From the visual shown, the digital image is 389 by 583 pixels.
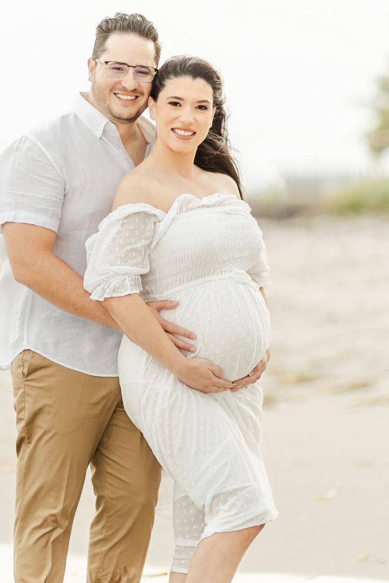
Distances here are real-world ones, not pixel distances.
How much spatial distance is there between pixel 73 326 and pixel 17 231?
32 cm

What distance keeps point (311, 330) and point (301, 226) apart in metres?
5.94

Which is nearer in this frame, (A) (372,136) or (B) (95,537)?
(B) (95,537)

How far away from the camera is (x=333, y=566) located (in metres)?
5.27

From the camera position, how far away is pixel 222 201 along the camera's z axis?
372 centimetres

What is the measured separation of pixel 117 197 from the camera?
369cm

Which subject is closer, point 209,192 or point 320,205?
point 209,192

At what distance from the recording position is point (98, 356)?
12.6 ft

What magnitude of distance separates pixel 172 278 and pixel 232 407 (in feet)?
1.27

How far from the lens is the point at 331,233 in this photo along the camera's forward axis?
60.8 ft

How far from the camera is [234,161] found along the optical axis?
4005 mm

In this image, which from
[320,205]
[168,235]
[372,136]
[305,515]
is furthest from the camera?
[372,136]

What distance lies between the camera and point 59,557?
3875 mm

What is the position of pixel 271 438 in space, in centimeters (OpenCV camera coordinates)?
(46, 89, 835)

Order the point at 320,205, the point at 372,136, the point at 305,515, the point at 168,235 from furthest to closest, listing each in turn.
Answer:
the point at 372,136, the point at 320,205, the point at 305,515, the point at 168,235

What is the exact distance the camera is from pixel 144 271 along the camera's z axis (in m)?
3.62

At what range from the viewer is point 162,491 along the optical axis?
7.00 metres

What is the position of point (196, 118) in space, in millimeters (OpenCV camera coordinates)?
(6, -461, 3688)

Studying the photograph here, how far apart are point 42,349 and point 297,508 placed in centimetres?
280

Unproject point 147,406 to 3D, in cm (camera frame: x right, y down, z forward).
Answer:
(-13, 31, 367)

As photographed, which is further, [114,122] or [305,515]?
[305,515]

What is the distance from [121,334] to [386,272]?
12401mm

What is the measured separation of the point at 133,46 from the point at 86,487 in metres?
3.98
